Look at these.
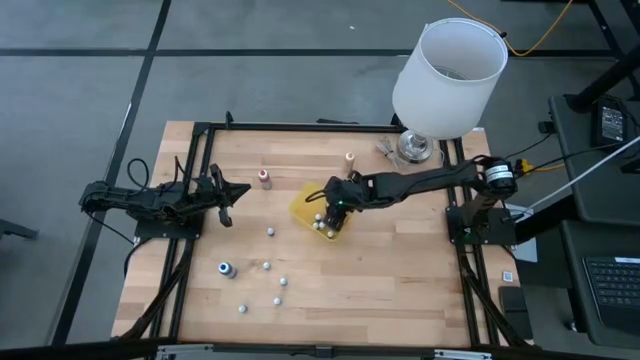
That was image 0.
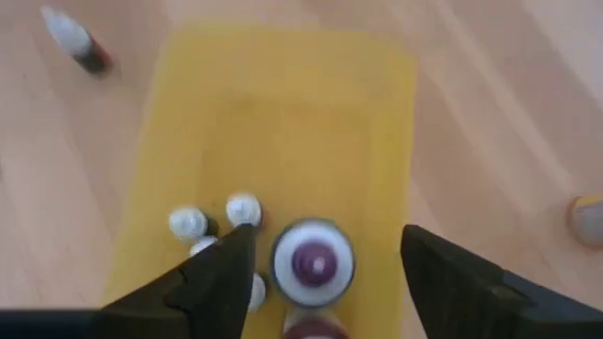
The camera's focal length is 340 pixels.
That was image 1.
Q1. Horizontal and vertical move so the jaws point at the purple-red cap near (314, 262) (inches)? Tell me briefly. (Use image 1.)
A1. Translate 0.3 in left and 0.3 in down.

